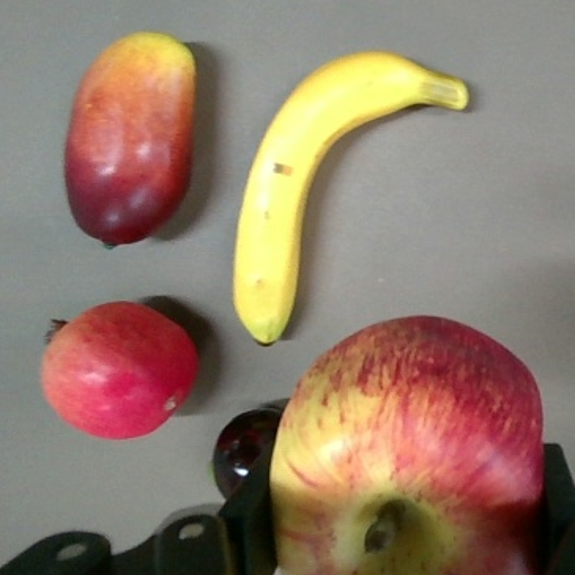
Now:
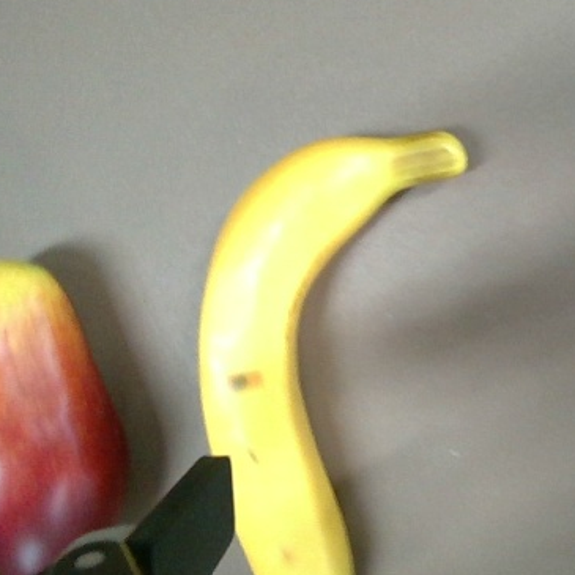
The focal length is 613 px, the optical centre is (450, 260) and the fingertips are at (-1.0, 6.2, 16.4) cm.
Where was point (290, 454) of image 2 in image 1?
[287, 224]
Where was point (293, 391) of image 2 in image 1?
[305, 190]
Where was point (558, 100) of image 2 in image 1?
[538, 93]
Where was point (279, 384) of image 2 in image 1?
[300, 180]
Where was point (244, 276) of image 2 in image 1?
[308, 109]
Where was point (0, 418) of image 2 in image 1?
[137, 125]
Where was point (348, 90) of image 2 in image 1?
[417, 30]
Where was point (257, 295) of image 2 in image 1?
[311, 123]
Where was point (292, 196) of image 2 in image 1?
[355, 76]
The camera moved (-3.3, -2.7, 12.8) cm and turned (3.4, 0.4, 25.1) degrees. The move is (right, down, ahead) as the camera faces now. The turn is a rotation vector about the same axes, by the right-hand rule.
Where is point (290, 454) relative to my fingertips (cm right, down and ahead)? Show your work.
In image 1: (287, 224)
Lens distortion: small
Corrected for the turn = (287, 224) rotated by (-3.4, -0.4, -25.1) degrees = (290, 333)
Disparity in y = 333 - 454 = -121 px
Pixels from centre = 333 - 260 = 73 px
Depth = (focal length · move down - pixels from centre · move ahead) / disparity = (613 · (-2.7) - 73 · 12.8) / (-121) = (-1655.1 - 934.4) / (-121) = -2589.5 / (-121) = 21.4 cm
Right of the camera = (x - centre x) · depth / focal length = (290 - 450) · 21.4 / 613 = -5.6 cm
Down from the camera = (y - centre y) · depth / focal length = (454 - 260) · 21.4 / 613 = 6.8 cm
Offset = (right, down, depth) - fingertips = (-5.6, 6.8, 21.4) - (-1.0, 6.2, 16.4) = (-4.6, 0.6, 5.0) cm
Would closing now pinch that exact spot? no
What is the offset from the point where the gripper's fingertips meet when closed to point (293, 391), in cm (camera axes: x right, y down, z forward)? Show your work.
In image 1: (305, 190)
Lens distortion: small
Corrected for the turn = (305, 190) rotated by (-3.4, -0.4, -25.1) degrees = (293, 294)
Disparity in y = 294 - 391 = -97 px
Pixels from centre = 294 - 260 = 34 px
Depth = (focal length · move down - pixels from centre · move ahead) / disparity = (613 · (-2.7) - 34 · 12.8) / (-97) = (-1655.1 - 435.2) / (-97) = -2090.3 / (-97) = 21.5 cm
Right of the camera = (x - centre x) · depth / focal length = (293 - 450) · 21.5 / 613 = -5.5 cm
Down from the camera = (y - centre y) · depth / focal length = (391 - 260) · 21.5 / 613 = 4.6 cm
Offset = (right, down, depth) - fingertips = (-5.5, 4.6, 21.5) - (-1.0, 6.2, 16.4) = (-4.5, -1.6, 5.1) cm
Would closing now pinch that exact spot? no
